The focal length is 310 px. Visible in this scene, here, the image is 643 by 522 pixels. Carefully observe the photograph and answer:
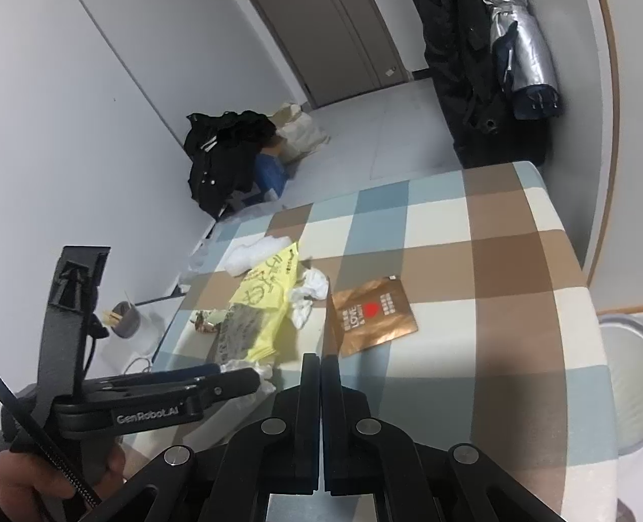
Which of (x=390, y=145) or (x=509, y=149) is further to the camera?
(x=390, y=145)

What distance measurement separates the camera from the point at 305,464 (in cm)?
6.8

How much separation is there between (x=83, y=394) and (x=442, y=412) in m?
0.209

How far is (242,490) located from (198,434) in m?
0.213

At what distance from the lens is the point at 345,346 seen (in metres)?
0.235

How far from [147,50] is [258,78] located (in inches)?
37.46

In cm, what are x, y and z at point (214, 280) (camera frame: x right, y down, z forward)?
(-14.0, 2.5, 39.1)

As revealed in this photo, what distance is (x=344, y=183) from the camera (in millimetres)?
1301

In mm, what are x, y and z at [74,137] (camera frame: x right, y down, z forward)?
(-899, -476, 810)

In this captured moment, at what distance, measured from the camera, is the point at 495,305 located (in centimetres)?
20.1

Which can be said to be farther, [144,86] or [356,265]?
[144,86]

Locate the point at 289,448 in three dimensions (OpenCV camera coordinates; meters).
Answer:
(-0.009, 0.052, 0.074)

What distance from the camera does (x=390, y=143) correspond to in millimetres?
1400

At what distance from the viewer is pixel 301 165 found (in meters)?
1.645

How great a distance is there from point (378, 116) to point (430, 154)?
69.2 cm

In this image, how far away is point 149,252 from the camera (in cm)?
110.2

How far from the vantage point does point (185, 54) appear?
1.310 meters

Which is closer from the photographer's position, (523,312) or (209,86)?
(523,312)

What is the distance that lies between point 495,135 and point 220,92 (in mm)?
1656

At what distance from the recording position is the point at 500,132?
1.206ft

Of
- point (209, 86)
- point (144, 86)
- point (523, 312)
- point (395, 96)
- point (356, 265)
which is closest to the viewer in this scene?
point (523, 312)

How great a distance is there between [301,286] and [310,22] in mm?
2449

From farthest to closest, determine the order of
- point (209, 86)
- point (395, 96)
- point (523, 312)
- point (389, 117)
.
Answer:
point (395, 96) > point (389, 117) > point (209, 86) > point (523, 312)
